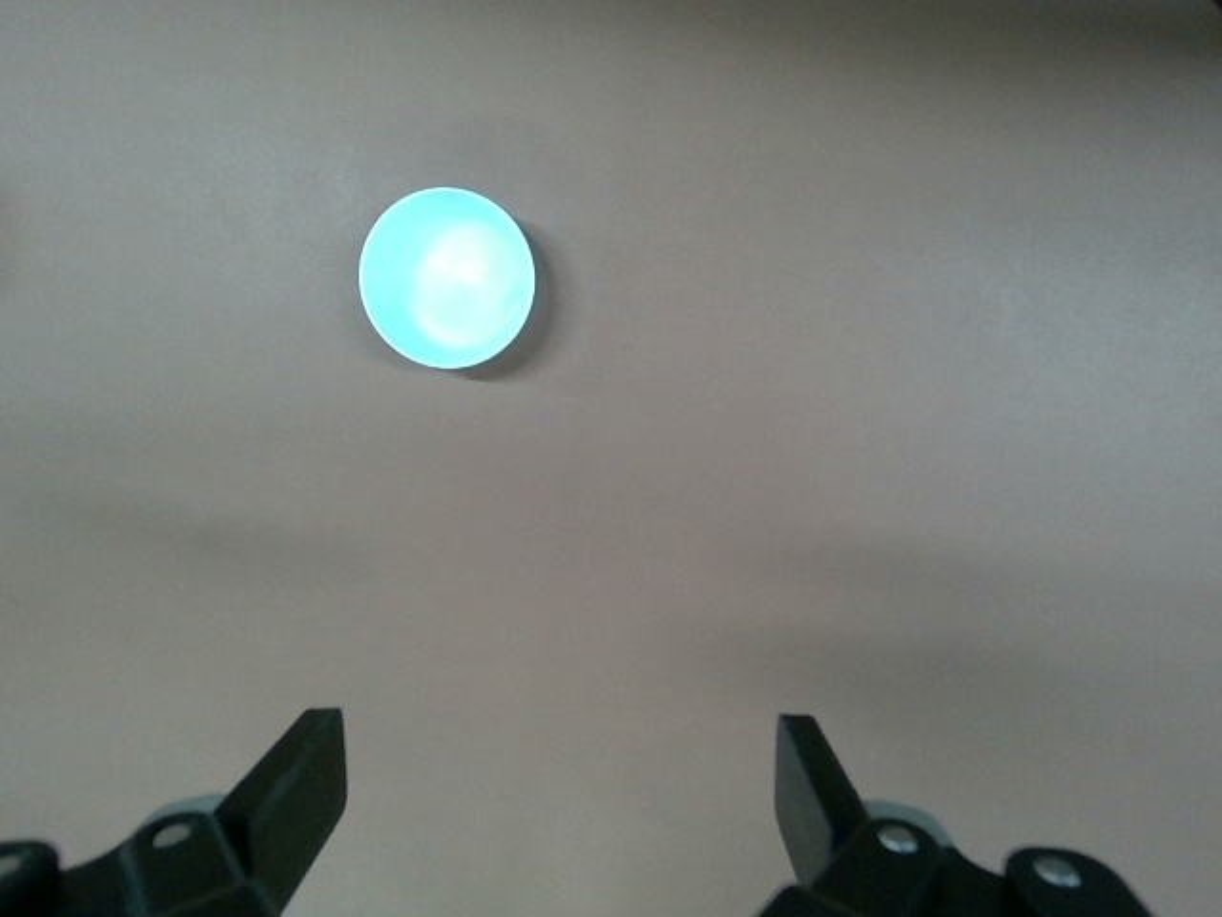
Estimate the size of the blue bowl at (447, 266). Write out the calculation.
True size ≈ 12.1 cm
Edges: (446, 188), (446, 367)
Size in the image = 367 - 188 = 179 px
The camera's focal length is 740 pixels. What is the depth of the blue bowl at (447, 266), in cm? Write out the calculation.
Distance from the camera = focal length × true size / size in the image = 740 × 12.1 / 179 = 50.0 cm
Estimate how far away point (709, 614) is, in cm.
57.0
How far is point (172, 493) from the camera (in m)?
0.570
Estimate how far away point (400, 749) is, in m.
0.594
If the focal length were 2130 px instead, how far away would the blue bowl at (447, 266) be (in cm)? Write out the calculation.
Distance from the camera = focal length × true size / size in the image = 2130 × 12.1 / 179 = 144.0 cm
